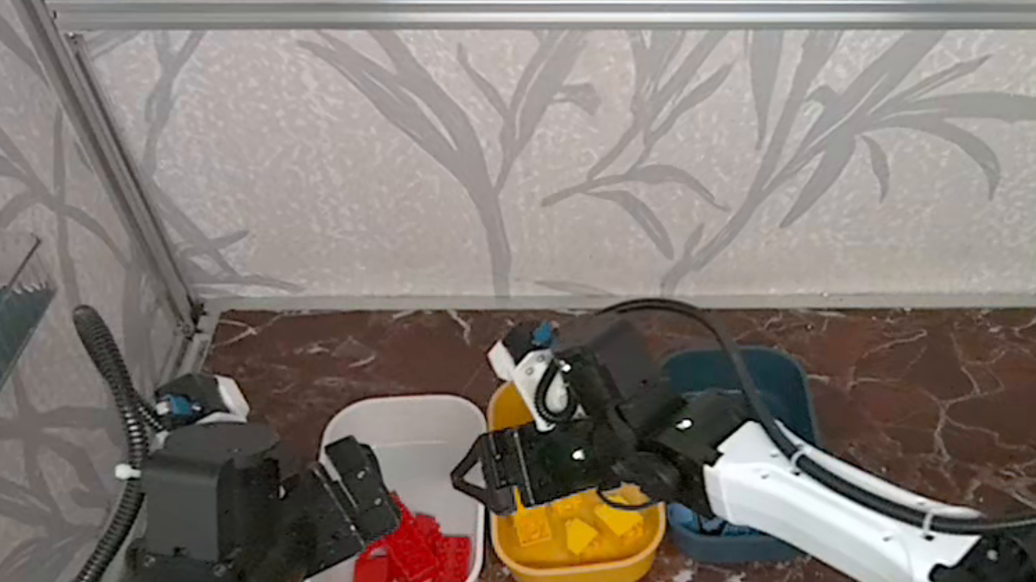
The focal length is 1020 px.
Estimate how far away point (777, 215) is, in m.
1.184
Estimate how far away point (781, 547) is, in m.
0.671
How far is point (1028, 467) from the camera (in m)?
1.088
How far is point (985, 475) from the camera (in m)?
1.076
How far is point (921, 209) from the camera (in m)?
1.176
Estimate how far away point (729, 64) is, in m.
1.036
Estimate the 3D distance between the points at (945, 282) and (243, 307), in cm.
85.9
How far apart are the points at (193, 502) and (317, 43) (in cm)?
65.2
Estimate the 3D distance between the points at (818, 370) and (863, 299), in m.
0.151
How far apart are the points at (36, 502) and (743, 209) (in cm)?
79.3
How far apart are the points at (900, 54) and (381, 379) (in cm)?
65.7
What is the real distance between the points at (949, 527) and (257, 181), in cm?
86.4
